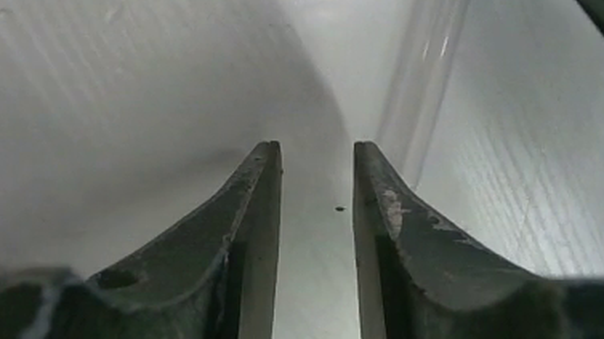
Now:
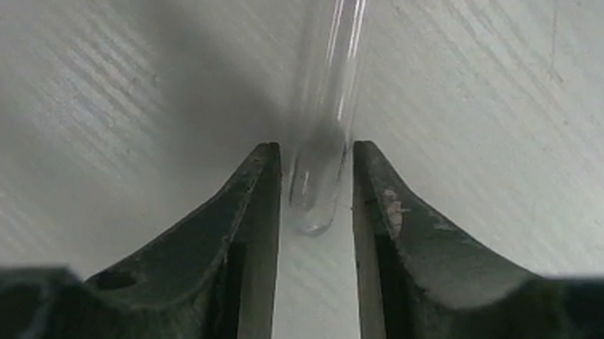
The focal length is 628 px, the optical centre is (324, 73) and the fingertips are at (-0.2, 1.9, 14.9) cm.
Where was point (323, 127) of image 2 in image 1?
[408, 126]
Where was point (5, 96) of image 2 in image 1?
[150, 18]
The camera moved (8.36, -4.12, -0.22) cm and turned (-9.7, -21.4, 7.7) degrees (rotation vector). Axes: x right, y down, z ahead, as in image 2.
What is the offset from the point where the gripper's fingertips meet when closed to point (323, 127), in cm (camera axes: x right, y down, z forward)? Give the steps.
Same point in image 1: (408, 126)
Lens distortion: small
With the camera's turn undone = (408, 126) rotated by (9.7, 21.4, -7.7) degrees = (672, -12)
Disparity in x = 672 − 323 = 349 px
Pixels from centre = 672 − 324 = 348 px
Depth = (focal length × move right − pixels from centre × move ahead) ÷ disparity = (628 × 8.36 − 348 × (-0.22)) ÷ 349 = (5250.08 − (-76.56)) ÷ 349 = 5326.64 ÷ 349 = 15.3 cm
Right of the camera = (x − centre x) × depth ÷ focal length = (323 − 324) × 15.3 ÷ 628 = 0.0 cm
Down from the camera = (y − centre y) × depth ÷ focal length = (127 − 73) × 15.3 ÷ 628 = 1.3 cm
Offset = (right, down, depth) − fingertips = (0.0, 1.3, 15.3) − (-0.2, 1.9, 14.9) = (0.2, -0.6, 0.4) cm
Is that point where the fingertips would close? maybe
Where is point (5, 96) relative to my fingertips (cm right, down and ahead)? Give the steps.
Same point in image 1: (150, 18)
Lens distortion: small
With the camera's turn undone = (150, 18) rotated by (9.7, 21.4, -7.7) degrees = (375, -81)
Disparity in x = 375 − 5 = 370 px
Pixels from centre = 375 − 324 = 51 px
Depth = (focal length × move right − pixels from centre × move ahead) ÷ disparity = (628 × 8.36 − 51 × (-0.22)) ÷ 370 = (5250.08 − (-11.22)) ÷ 370 = 5261.3 ÷ 370 = 14.2 cm
Right of the camera = (x − centre x) × depth ÷ focal length = (5 − 324) × 14.2 ÷ 628 = -7.2 cm
Down from the camera = (y − centre y) × depth ÷ focal length = (96 − 73) × 14.2 ÷ 628 = 0.5 cm
Offset = (right, down, depth) − fingertips = (-7.2, 0.5, 14.2) − (-0.2, 1.9, 14.9) = (-7.0, -1.4, -0.7) cm
Is that point where the fingertips would close? no
